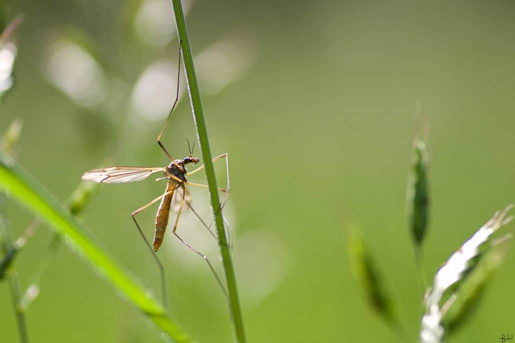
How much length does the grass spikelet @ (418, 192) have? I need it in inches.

Roughly 0.7 inches.

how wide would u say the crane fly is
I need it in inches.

Something like 1.2 inches.

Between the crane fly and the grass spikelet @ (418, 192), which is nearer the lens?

the grass spikelet

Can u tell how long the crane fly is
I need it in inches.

Around 2.1 inches, longest side.

